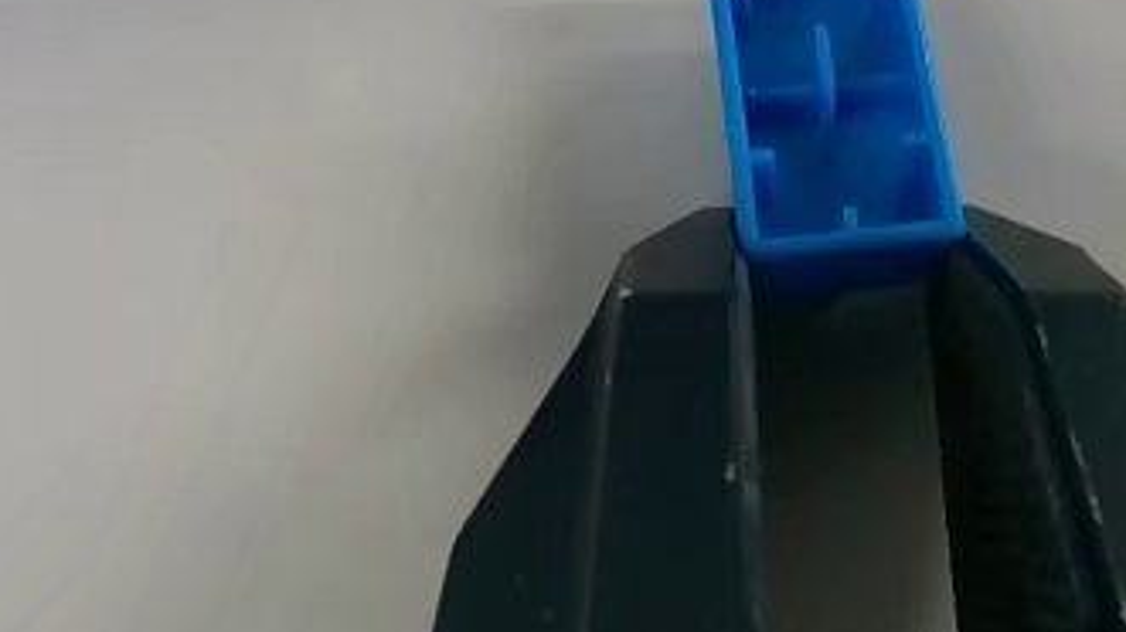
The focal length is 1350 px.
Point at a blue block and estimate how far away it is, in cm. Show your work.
Location: (835, 130)
Endpoints: (722, 96), (931, 73)
Span in the image = √((931 − 722)² + (96 − 73)²) = 210 px
Real span ≈ 1.5 cm
Distance = focal length × real span / span in the image = 1350 × 1.5 / 210 = 9.6 cm
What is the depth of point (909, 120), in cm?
9.7
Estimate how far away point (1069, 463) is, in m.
0.066
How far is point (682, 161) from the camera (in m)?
0.102
